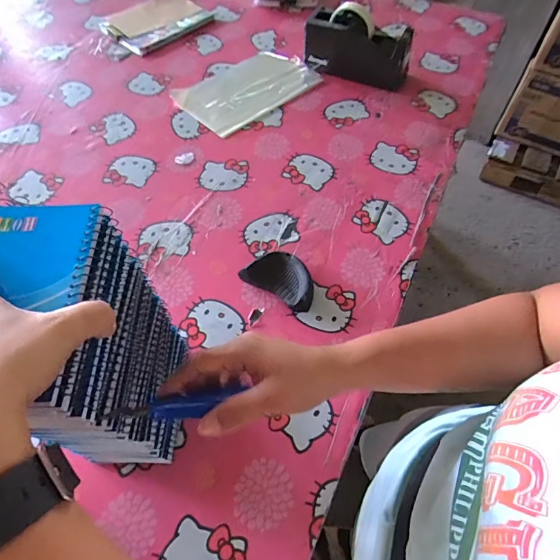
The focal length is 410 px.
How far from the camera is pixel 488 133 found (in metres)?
1.868

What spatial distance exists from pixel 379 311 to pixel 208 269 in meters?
0.245

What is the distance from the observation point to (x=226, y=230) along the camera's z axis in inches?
24.81

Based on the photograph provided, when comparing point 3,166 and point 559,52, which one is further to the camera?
point 559,52

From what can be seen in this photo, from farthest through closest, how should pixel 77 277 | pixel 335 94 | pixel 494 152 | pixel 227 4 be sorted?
pixel 494 152 > pixel 227 4 > pixel 335 94 > pixel 77 277

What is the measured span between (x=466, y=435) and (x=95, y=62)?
3.189 ft

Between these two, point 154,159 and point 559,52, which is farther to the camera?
point 559,52

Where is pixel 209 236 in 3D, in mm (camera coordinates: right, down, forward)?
(-107, -66, 621)

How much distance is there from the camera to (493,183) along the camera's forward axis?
1.804 m

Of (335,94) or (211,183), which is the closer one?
(211,183)

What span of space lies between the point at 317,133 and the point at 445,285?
984mm

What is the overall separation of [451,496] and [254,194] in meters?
0.508

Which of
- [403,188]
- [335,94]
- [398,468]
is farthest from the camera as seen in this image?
[335,94]

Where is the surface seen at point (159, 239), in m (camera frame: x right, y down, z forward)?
(-0.181, -0.060, 0.617)

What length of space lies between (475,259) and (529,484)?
1.543 meters

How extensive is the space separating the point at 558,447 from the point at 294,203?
0.503 metres

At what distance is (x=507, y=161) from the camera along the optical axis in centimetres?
176.0

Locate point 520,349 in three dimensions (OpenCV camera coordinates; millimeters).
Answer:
(201, 58, 343)

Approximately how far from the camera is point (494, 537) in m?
0.213

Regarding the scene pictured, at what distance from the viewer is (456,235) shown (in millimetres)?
1640

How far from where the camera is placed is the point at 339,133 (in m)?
0.745

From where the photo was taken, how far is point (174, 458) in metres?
0.454

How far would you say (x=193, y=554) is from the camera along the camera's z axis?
412 mm
